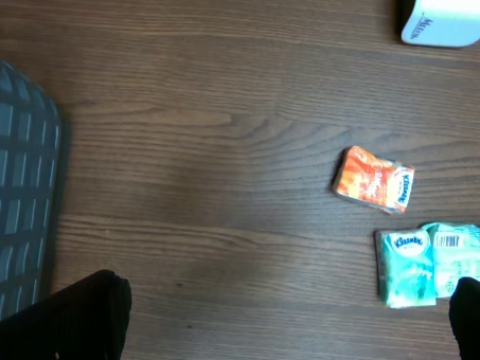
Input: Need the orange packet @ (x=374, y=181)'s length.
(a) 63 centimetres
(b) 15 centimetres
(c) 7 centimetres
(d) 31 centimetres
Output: c
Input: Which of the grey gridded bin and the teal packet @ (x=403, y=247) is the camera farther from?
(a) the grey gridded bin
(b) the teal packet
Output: b
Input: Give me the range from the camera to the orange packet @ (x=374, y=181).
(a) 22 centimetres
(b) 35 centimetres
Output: b
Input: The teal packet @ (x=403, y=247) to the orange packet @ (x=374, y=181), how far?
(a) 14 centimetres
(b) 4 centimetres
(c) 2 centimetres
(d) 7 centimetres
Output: d
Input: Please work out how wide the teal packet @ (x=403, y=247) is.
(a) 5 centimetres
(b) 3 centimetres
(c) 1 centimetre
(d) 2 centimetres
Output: a
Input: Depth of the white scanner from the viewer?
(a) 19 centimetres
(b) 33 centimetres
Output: b
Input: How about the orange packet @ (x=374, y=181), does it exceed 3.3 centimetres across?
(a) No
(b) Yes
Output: b
